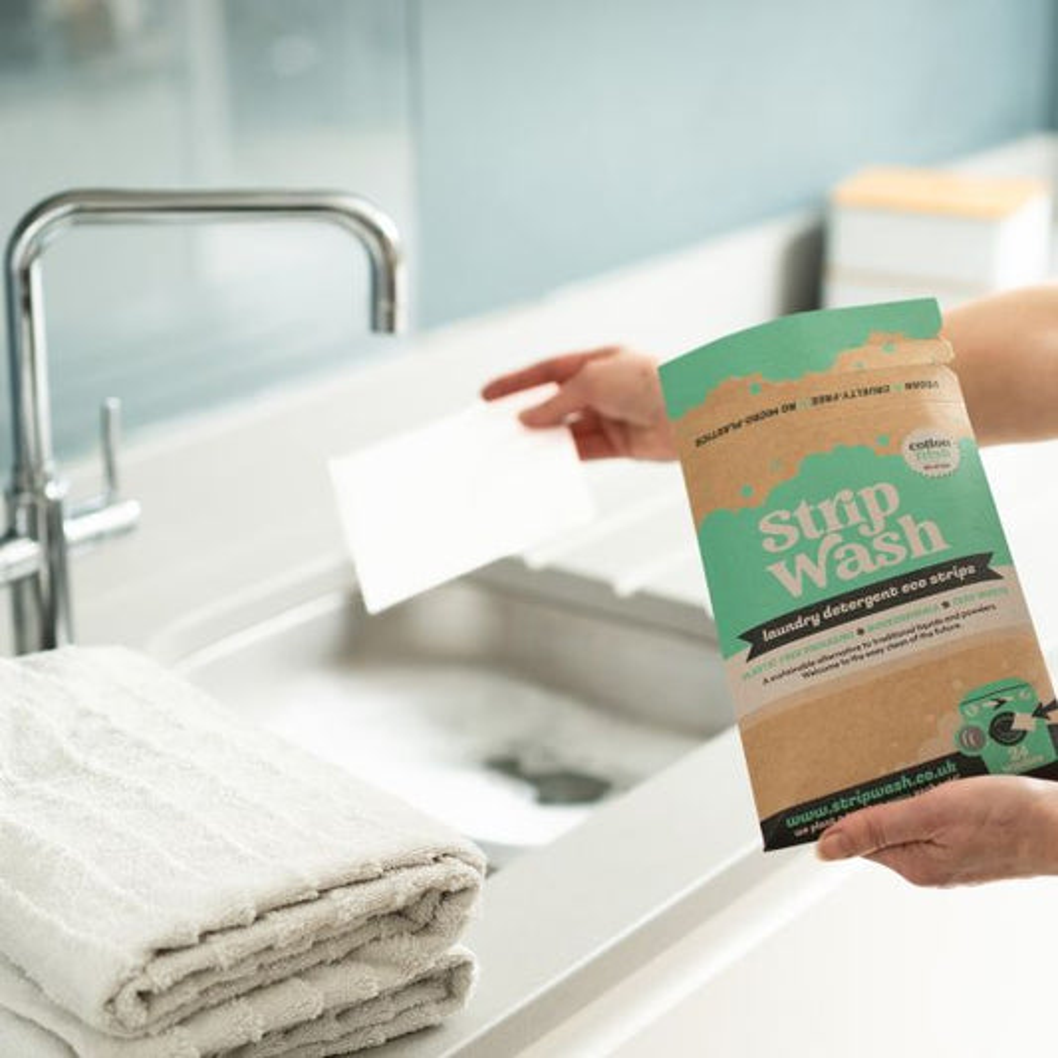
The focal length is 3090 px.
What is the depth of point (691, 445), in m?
1.516
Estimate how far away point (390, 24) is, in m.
2.193
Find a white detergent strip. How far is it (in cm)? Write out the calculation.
Location: (457, 497)
Endpoints: (346, 540), (576, 453)
Size in the image = sqrt((576 - 346)**2 + (540 - 453)**2) = 246 px
True size ~ 14.2 cm
Distance from the camera = focal length * true size / size in the image = 3090 * 14.2 / 246 = 178.4 cm
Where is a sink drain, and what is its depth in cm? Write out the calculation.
Location: (554, 783)
Endpoints: (485, 763), (608, 793)
Size in the image = sqrt((608 - 485)**2 + (793 - 763)**2) = 127 px
True size ~ 8.3 cm
Distance from the camera = focal length * true size / size in the image = 3090 * 8.3 / 127 = 201.9 cm
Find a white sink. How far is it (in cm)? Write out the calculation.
Location: (471, 689)
Endpoints: (153, 650), (729, 717)
Size in the image = sqrt((729 - 153)**2 + (717 - 650)**2) = 580 px
True size ~ 39.4 cm
Distance from the camera = focal length * true size / size in the image = 3090 * 39.4 / 580 = 209.9 cm
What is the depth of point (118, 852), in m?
1.474
